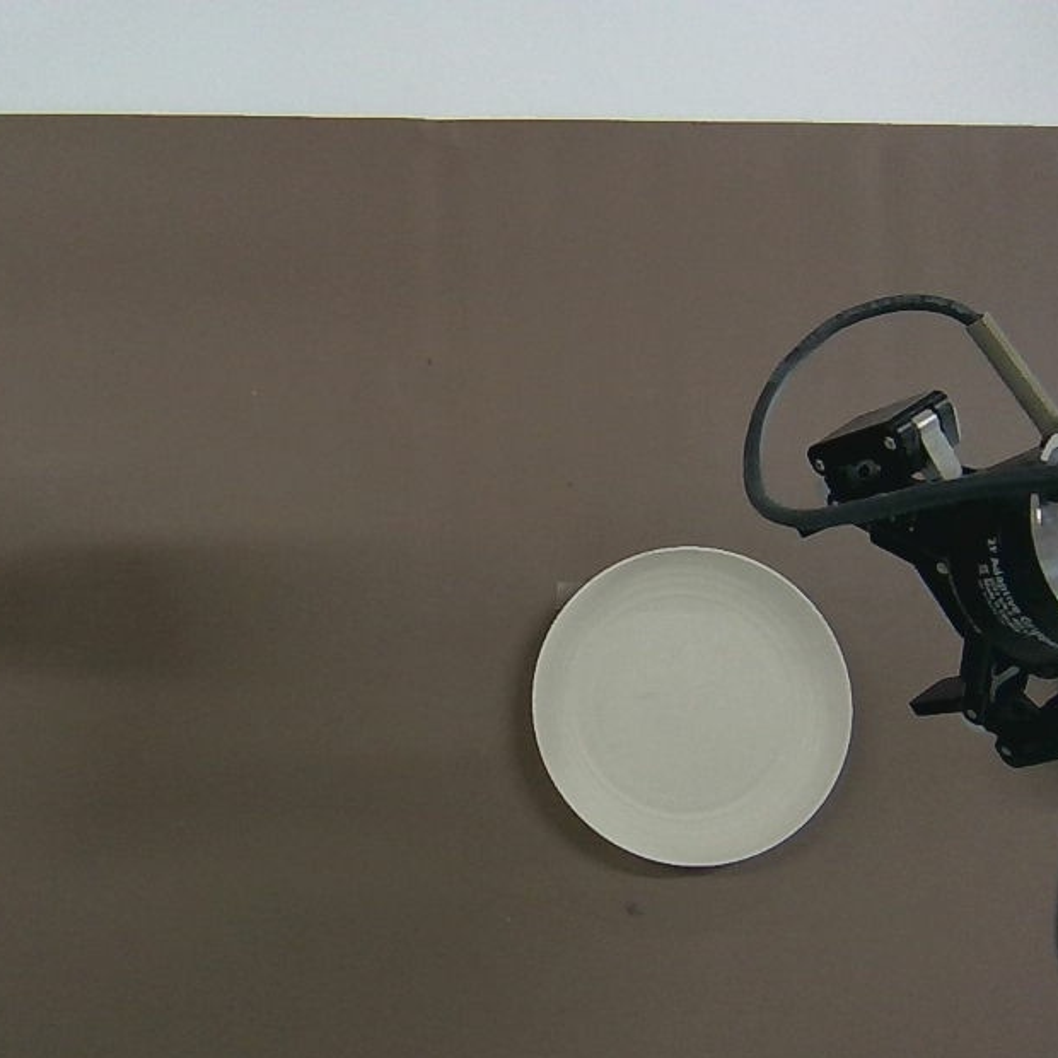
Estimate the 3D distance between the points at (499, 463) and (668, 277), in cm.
19.2
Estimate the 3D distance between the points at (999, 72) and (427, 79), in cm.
44.5
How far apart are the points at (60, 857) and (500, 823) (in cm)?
31.8
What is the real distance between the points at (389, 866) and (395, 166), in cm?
52.6
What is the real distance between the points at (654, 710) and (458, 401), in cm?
27.1
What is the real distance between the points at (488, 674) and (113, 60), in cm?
56.0
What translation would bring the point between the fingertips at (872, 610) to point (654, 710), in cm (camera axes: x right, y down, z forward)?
-3.0, 7.1, 32.6
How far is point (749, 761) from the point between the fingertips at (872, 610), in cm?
34.1
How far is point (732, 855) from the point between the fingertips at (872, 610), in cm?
34.9
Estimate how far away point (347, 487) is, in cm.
87.4
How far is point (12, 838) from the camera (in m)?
0.84
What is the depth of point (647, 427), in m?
0.88
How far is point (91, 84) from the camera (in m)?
0.91
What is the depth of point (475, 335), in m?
0.88
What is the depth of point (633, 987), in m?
0.83
